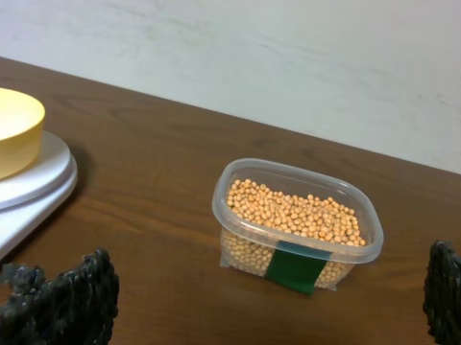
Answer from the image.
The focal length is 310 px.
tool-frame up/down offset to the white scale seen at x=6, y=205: Down: 64 mm.
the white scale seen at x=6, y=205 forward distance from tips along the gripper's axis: 151 mm.
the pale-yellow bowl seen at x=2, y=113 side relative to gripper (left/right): Left.
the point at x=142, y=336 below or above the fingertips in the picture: Below.
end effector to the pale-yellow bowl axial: 233 mm.
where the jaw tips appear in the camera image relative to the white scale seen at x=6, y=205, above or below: Below.
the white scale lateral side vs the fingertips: Left.
